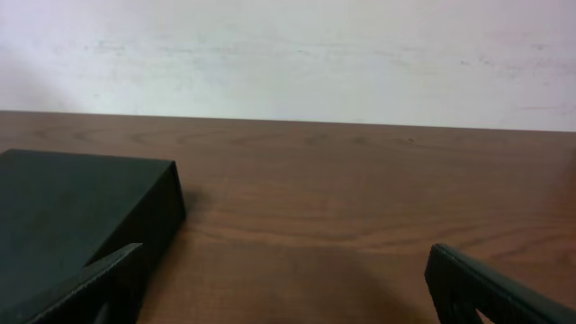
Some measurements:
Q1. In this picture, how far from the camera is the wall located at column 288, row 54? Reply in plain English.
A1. Roughly 54.8 cm from the viewpoint.

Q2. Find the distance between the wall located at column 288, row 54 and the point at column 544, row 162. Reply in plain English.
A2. My estimate is 47.8 cm.

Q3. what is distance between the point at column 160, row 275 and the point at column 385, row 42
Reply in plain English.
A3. 50.7 cm or so.

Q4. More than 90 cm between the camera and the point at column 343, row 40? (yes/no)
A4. no

